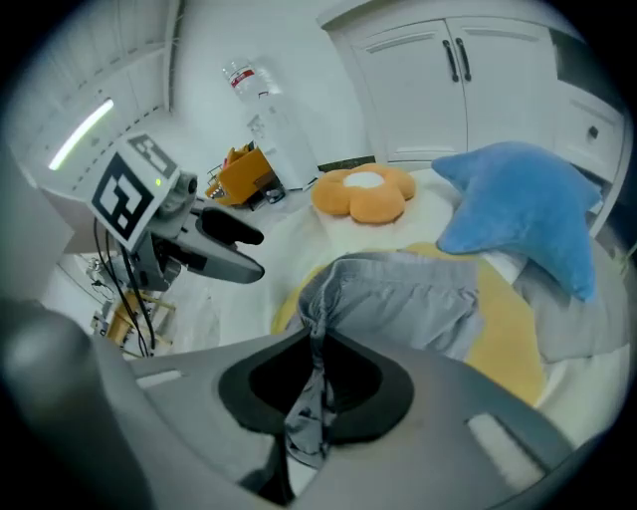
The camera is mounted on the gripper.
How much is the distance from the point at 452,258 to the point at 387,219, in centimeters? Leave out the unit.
17

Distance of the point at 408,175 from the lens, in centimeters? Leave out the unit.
36

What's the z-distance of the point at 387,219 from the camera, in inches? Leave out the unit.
13

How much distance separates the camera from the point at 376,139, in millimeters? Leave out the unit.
465

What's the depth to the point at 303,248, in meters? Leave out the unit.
0.35

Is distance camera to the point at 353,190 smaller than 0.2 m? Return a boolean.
false

